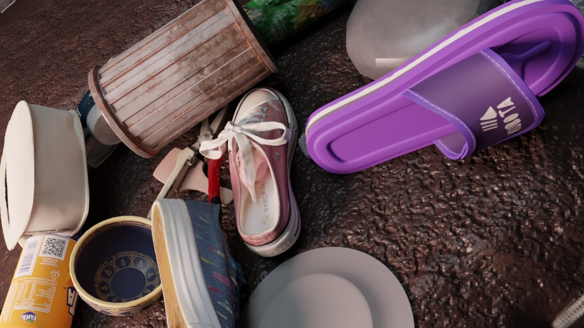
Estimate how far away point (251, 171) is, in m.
0.596
